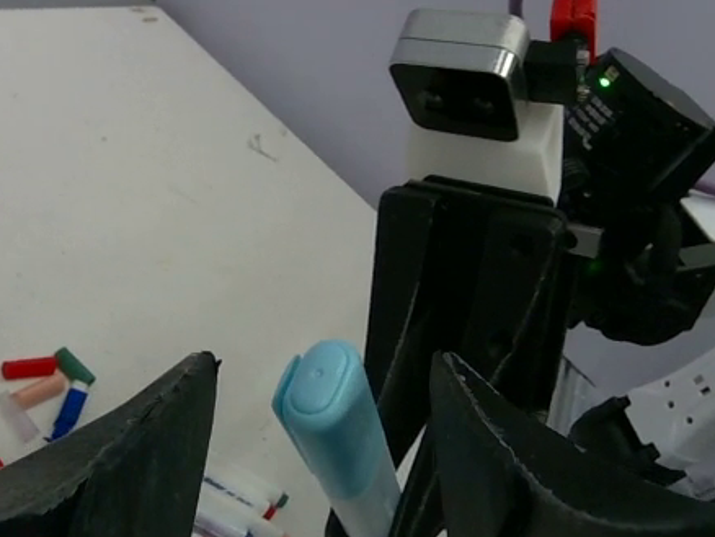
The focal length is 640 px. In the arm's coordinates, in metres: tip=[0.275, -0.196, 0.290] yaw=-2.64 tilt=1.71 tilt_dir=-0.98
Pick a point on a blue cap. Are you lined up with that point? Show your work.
Blue cap: at (325, 407)
Spot straight below the gripper: (330, 358)
Error right in the picture ~ -0.002 m
Error up in the picture ~ -0.016 m
Picture right, in the arm's axes = (cos(yaw), sin(yaw)) = (cos(-2.64), sin(-2.64)) = (-0.877, -0.481)
Picture up, in the arm's axes = (-sin(yaw), cos(yaw)) = (0.481, -0.877)
Move = error right * picture right + error up * picture up = -0.002 * (-0.877, -0.481) + (-0.016) * (0.481, -0.877) = (-0.006, 0.015) m
New position = tip + move = (0.275, -0.196) + (-0.006, 0.015) = (0.269, -0.181) m
Length of the move = sqrt((-0.006)**2 + 0.015**2) = 0.016 m
Lined up (within 0.02 m)? 0.016 < 0.02, so yes
